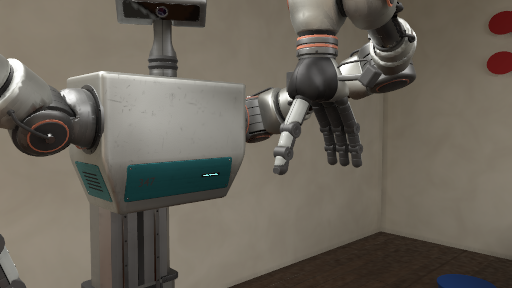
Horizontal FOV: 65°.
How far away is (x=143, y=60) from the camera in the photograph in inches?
104.30

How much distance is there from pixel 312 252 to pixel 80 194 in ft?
7.830

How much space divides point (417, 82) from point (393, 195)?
1336 millimetres

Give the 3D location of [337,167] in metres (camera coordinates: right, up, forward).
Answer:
(0.855, -0.246, 4.219)

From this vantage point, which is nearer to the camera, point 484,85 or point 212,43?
point 212,43

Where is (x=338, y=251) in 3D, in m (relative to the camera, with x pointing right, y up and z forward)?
(0.849, -1.106, 4.141)

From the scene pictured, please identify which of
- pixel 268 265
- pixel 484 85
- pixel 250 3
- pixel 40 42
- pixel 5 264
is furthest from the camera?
pixel 484 85

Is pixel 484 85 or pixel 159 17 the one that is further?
pixel 484 85

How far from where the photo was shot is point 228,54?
314.2 centimetres

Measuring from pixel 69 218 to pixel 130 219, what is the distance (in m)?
1.613

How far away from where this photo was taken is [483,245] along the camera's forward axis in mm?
4074

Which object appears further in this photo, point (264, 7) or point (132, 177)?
point (264, 7)

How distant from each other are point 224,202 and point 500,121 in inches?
110.92

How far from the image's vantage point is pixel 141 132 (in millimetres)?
778

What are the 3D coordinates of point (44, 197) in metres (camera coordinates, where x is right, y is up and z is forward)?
(-1.193, -0.302, 2.270)

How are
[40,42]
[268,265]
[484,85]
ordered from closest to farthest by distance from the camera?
[40,42]
[268,265]
[484,85]

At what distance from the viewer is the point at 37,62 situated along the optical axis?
7.266ft

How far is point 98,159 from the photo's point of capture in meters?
0.744

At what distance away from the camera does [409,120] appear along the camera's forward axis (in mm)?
4584

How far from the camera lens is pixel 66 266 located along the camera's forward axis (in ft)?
7.772

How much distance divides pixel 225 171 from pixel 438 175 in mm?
4014

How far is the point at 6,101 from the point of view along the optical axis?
1.976 feet

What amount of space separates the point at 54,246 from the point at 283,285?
5.848ft
